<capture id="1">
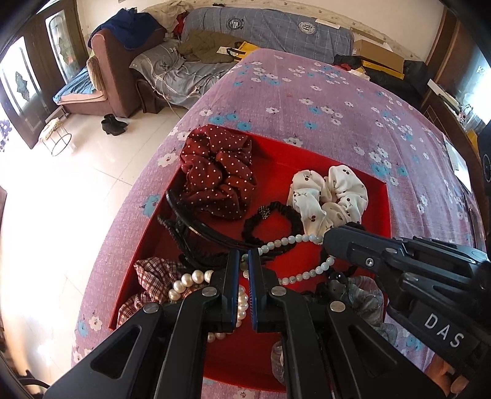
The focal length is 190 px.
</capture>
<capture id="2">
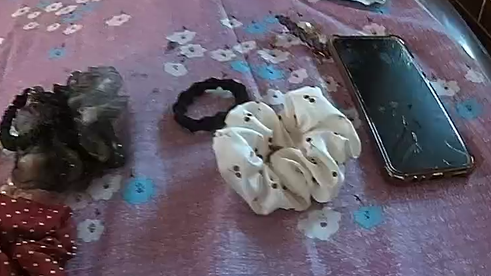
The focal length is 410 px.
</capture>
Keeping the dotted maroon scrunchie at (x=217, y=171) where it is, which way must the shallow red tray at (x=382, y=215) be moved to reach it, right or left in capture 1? Left.
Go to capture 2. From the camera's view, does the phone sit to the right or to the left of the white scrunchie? Right.
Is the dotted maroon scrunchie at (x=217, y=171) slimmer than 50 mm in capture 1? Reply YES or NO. NO.
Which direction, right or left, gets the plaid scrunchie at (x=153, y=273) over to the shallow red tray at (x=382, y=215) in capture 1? Right.
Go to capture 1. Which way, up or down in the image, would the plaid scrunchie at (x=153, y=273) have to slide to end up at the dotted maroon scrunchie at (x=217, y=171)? Up.
